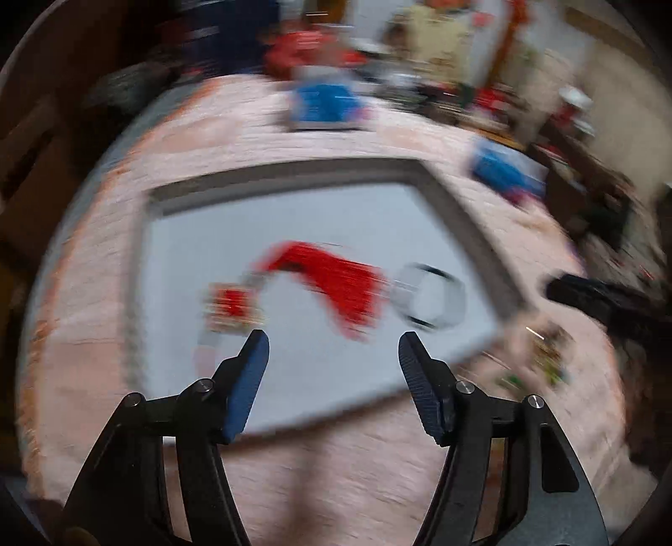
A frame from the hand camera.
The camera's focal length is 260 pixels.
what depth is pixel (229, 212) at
24.1 cm
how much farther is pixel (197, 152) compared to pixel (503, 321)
7.6 cm
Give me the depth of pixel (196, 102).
40.0 cm
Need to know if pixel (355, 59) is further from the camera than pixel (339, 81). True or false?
true
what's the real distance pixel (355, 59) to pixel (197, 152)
48.7 cm
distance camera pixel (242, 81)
48.7 cm
